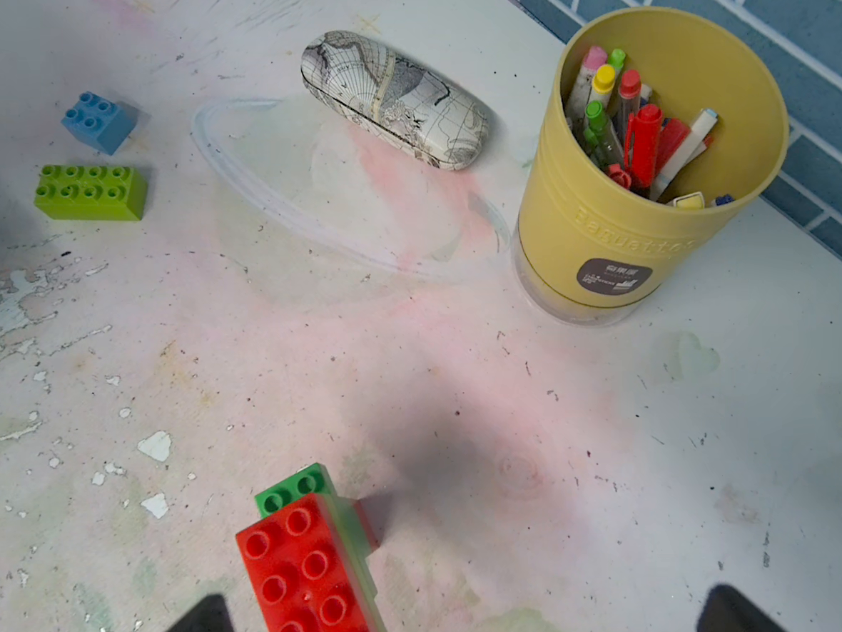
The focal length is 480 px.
Prompt: If the yellow cup were nudged slightly leftward in the image, would it get farther sideways from the lime brick @ (90, 191)?
Response: no

Prompt: After mirroring the image left-to-right, would the yellow cup sit to the left or right of the light-blue brick @ (101, 121)?
Response: left

Prompt: If both were the same real size, which would look bigger in the photo: the yellow cup or the light-blue brick @ (101, 121)?
Response: the yellow cup

Prompt: Which side of the frame should the arm head for if it wants to avoid the light-blue brick @ (101, 121): left or right?
Response: right

Prompt: If someone said the yellow cup is farther from the camera than the lime brick @ (90, 191), would they be wrong or right?
Response: wrong

